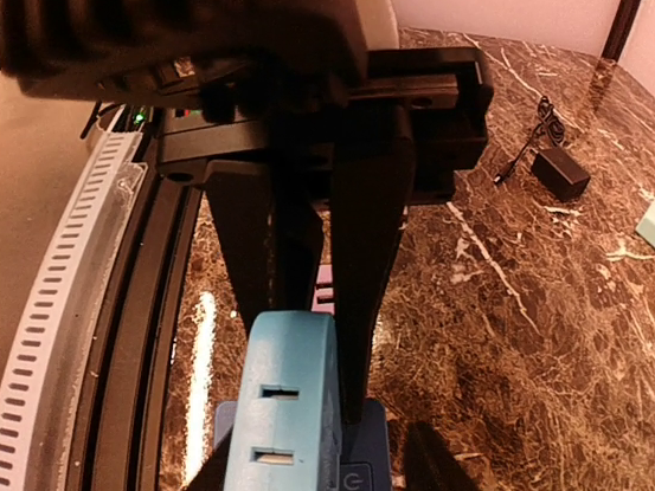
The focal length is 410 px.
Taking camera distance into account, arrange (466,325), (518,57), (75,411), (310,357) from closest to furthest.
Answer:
(310,357)
(75,411)
(466,325)
(518,57)

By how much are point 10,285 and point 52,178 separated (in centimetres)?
12.8

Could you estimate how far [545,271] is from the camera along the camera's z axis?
28.4cm

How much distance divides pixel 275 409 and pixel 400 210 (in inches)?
2.05

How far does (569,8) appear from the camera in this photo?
597 mm

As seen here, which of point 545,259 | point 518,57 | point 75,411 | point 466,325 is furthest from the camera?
point 518,57

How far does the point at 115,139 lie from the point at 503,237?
380 millimetres

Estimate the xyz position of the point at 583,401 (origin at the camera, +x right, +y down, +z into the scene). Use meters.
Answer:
(0.167, 0.104, 0.217)

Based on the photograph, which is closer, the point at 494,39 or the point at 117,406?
the point at 117,406

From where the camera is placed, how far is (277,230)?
10.1 centimetres

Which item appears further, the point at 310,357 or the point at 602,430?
the point at 602,430

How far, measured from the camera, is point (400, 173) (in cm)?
9.1

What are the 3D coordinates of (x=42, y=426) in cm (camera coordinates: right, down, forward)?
(-17.7, 11.4, 19.3)

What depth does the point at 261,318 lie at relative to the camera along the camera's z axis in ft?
0.300

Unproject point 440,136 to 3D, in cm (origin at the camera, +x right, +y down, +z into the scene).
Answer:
(3.3, -3.1, 11.1)

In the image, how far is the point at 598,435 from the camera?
0.201m

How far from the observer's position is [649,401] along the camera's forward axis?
21.2cm

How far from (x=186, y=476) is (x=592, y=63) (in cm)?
82.6

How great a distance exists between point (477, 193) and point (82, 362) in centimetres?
33.3

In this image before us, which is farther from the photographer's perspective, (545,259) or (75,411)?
(545,259)

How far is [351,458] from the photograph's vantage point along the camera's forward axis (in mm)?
117

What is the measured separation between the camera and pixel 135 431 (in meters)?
0.203

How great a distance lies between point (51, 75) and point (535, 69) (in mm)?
651
